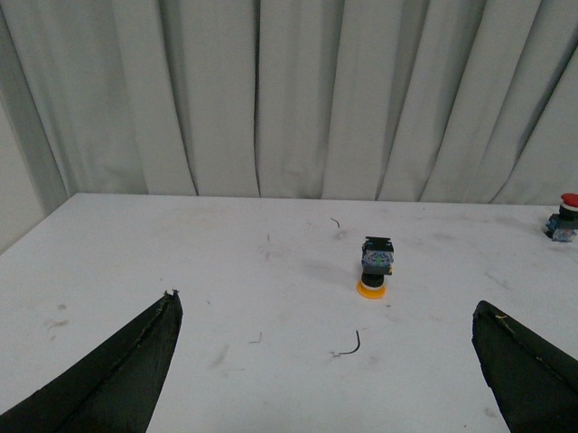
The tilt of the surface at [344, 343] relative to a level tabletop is 0 deg.
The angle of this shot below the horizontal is 30 deg.
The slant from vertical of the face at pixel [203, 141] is 9 deg.
